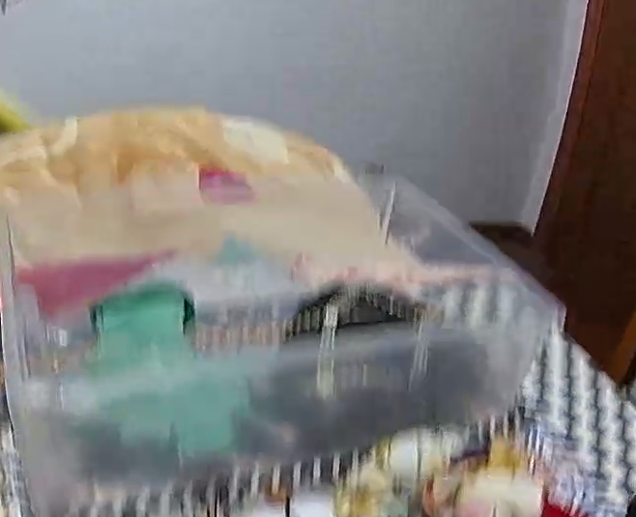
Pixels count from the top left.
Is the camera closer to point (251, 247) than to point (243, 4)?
yes
